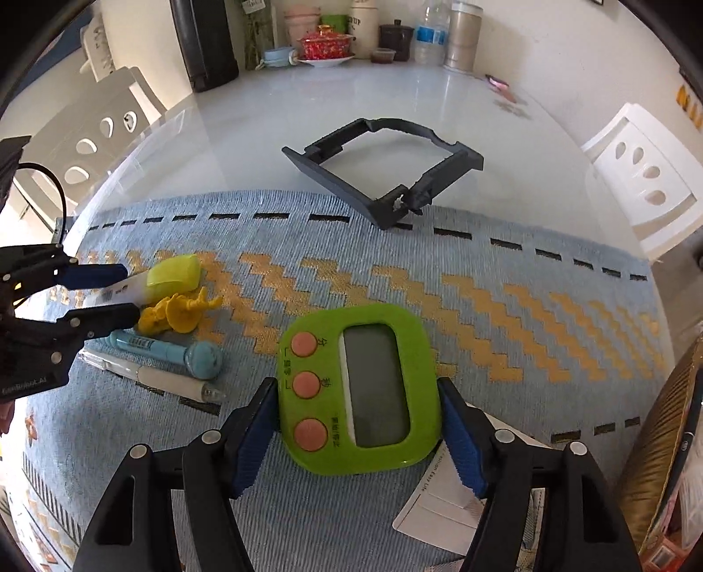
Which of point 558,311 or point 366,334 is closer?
point 366,334

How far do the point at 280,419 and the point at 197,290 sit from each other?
97mm

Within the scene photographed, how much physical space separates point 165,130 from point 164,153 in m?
0.12

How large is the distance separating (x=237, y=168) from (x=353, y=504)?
0.26 meters

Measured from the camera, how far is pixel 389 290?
0.14 m

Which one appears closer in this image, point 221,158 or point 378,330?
point 378,330

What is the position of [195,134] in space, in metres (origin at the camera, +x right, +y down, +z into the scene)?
(-0.205, -0.228, 0.250)

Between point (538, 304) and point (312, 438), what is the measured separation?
147 millimetres

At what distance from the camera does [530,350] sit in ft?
0.42

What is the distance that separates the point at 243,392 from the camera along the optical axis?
120 millimetres

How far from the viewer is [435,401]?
3.90 inches

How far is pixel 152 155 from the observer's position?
0.784ft

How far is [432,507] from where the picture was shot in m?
0.10

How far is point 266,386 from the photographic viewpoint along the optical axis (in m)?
0.10

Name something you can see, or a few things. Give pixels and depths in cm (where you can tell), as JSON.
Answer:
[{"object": "green digital timer", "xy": [357, 386], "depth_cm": 10.3}, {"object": "woven basket", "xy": [664, 441]}, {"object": "white card", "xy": [444, 506], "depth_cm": 9.5}, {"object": "dark grey square frame tray", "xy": [386, 171], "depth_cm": 19.3}]

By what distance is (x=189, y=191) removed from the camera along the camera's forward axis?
19.1 cm

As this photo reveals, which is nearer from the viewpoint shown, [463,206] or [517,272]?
[517,272]

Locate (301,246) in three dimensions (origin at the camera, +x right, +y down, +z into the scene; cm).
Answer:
(-3.2, -3.9, 15.8)
